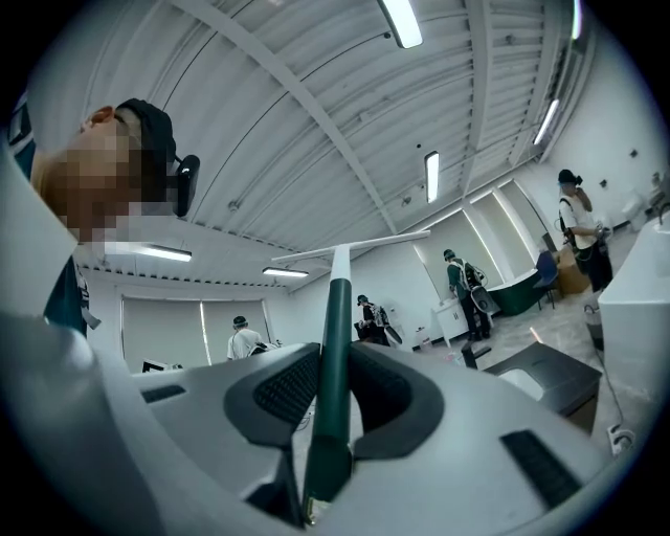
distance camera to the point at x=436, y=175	1.76 m.
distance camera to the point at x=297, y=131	1.15 m.
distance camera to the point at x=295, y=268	3.84 m.
